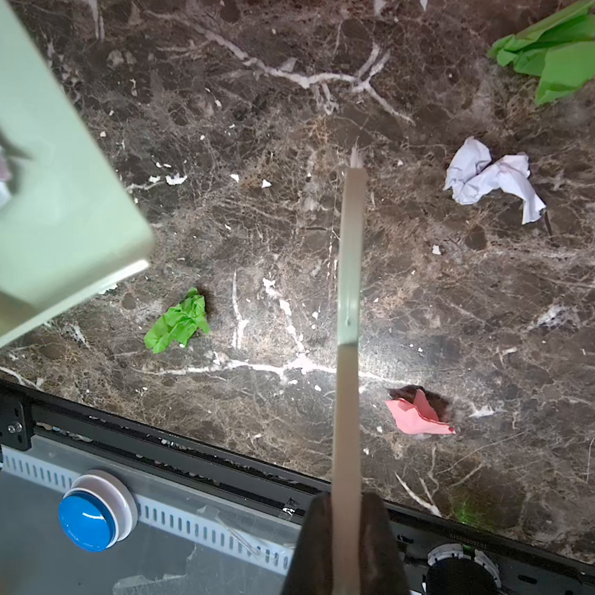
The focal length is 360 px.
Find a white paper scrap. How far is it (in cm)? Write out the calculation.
Position in the image: (475, 179)
Endpoints: (450, 165), (535, 192)
Apparent span = sqrt((535 - 450)^2 + (192 - 165)^2) = 89 px
Physical span ≈ 5.9 cm
Depth = focal length * physical span / apparent span = 360 * 5.9 / 89 = 23.9 cm
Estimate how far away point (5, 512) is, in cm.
49.3
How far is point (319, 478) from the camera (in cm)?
36.0
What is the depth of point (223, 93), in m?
0.290
